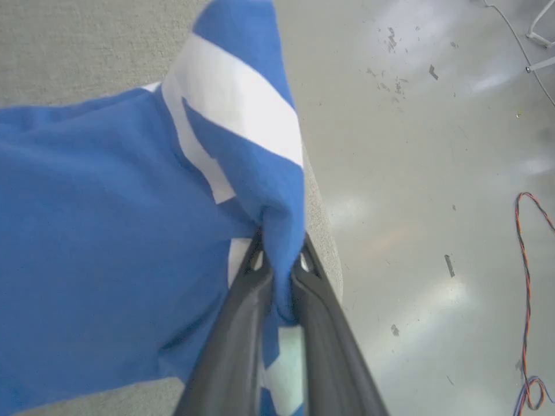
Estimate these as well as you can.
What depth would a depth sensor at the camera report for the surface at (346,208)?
roughly 78.0 cm

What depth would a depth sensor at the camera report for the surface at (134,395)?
roughly 17.0 cm

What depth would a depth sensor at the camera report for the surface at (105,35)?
roughly 18.8 cm

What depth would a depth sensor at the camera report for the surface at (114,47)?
roughly 19.0 cm

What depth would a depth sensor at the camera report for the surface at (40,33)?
roughly 16.8 cm

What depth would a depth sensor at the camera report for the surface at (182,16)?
roughly 21.7 cm

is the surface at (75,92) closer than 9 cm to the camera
no

